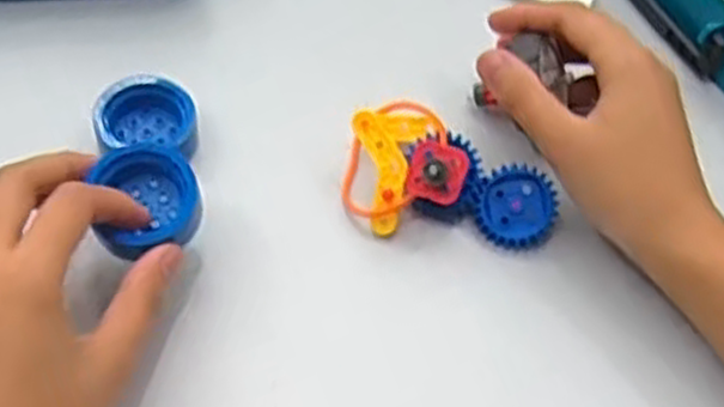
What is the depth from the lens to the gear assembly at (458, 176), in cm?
43.2
